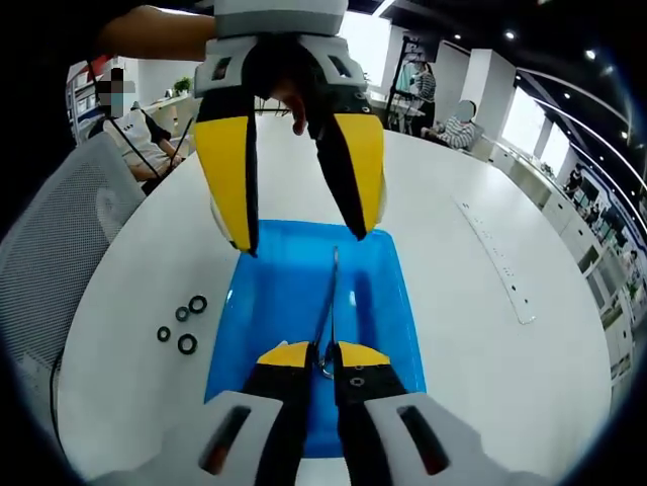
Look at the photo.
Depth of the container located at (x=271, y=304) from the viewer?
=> 17.7 centimetres, roughly.
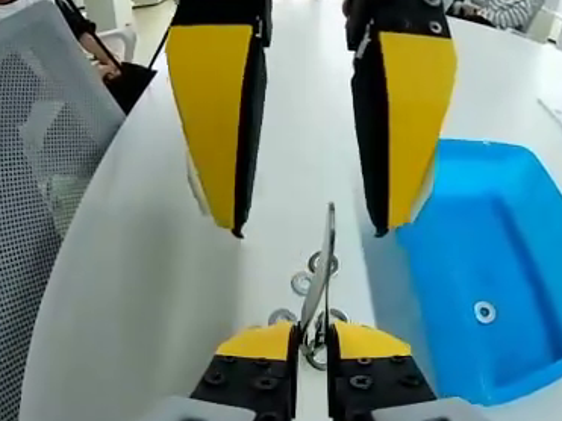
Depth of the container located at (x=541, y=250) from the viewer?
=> 17.6 centimetres, roughly.
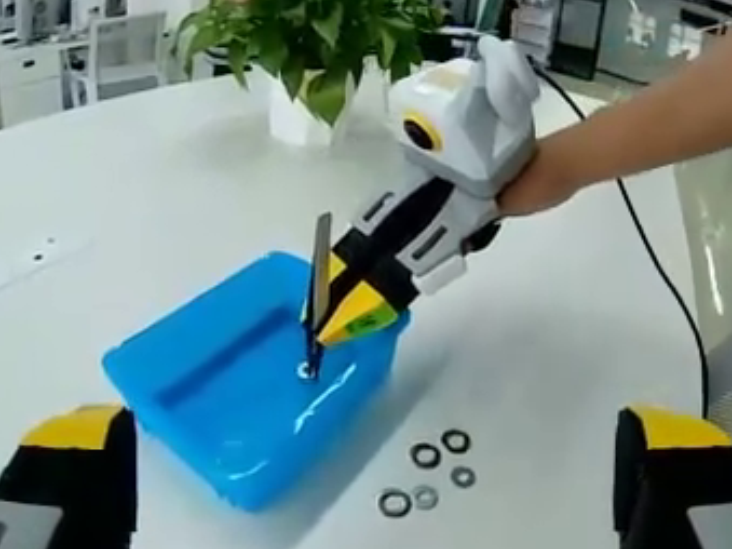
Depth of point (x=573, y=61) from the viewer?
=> 518.5 centimetres, roughly.
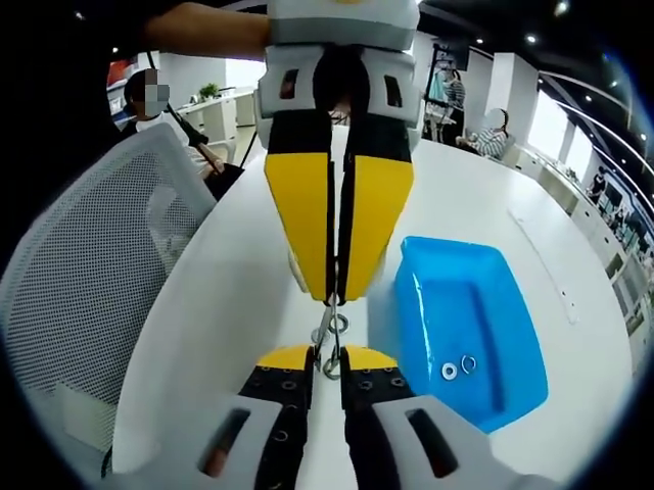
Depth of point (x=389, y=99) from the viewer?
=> 7.2 centimetres, roughly.
